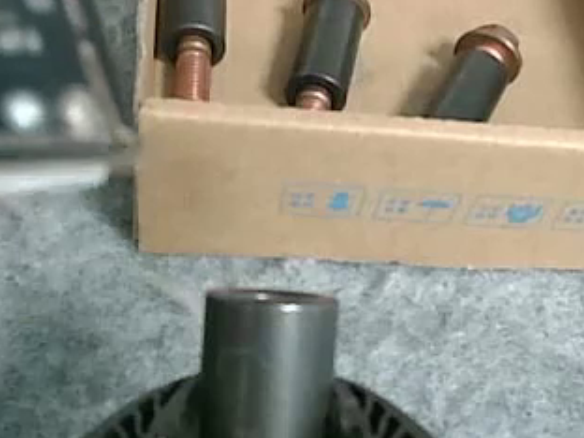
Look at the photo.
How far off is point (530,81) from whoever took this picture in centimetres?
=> approximately 26.4 centimeters
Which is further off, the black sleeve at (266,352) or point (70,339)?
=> point (70,339)
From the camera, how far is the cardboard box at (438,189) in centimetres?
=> approximately 19.0 centimeters
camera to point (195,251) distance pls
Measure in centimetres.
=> approximately 20.6 centimeters
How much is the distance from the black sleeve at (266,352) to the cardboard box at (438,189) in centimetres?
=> approximately 9.1 centimeters
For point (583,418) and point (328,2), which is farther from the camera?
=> point (328,2)
